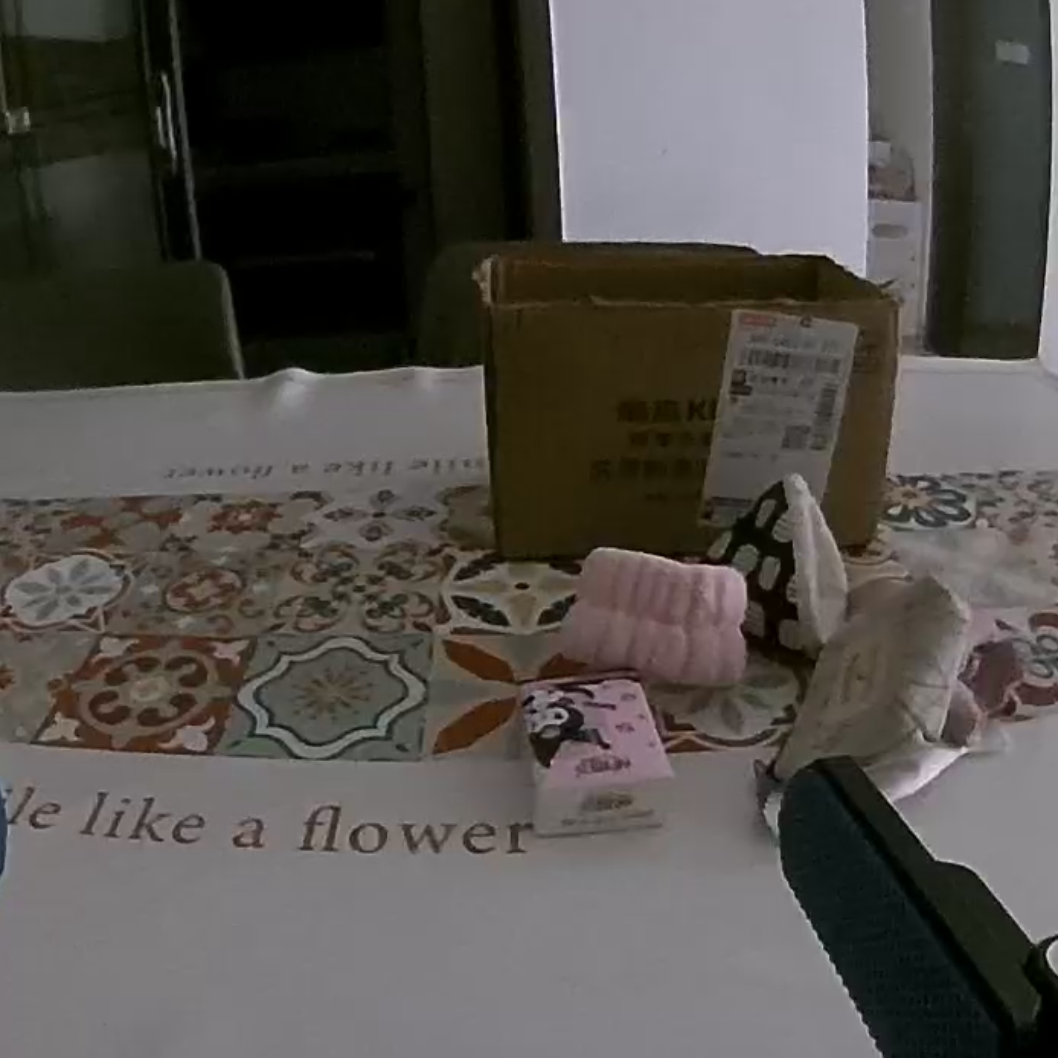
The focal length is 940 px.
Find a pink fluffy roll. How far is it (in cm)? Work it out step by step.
Location: (660, 619)
Edge pixels: (648, 677), (667, 558)
Apparent size = sqrt((667 - 648)^2 + (677 - 558)^2) = 121 px
Actual size: about 5.1 cm
Depth = focal length * actual size / apparent size = 940 * 5.1 / 121 = 39.6 cm
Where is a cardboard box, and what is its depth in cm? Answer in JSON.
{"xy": [601, 351], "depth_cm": 48.2}
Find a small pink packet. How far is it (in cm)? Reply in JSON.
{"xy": [601, 756], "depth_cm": 33.9}
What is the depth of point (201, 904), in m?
0.32
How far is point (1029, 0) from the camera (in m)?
2.32
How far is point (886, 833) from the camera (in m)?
0.08
